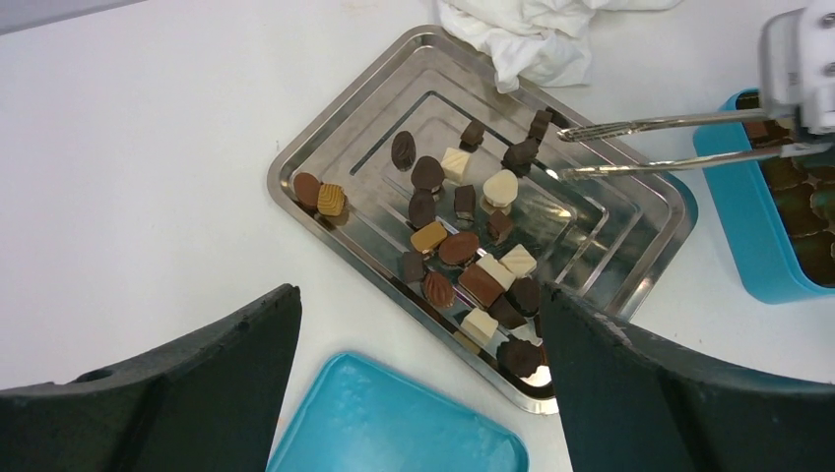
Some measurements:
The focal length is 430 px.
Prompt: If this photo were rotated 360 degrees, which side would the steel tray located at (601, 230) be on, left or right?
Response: right

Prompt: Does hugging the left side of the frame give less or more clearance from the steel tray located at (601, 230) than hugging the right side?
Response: more

